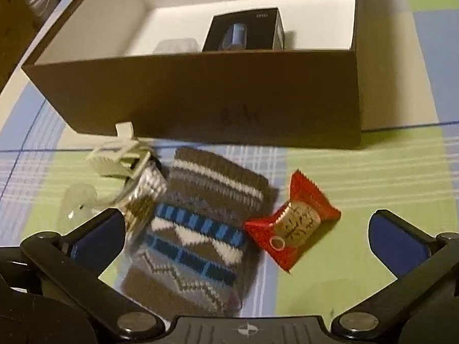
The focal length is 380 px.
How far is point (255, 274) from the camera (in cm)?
28.3
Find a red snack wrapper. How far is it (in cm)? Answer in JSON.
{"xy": [283, 234], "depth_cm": 27.3}
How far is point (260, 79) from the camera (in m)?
0.285
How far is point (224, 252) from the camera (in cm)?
26.5
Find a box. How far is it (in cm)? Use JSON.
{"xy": [94, 65], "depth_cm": 31.8}
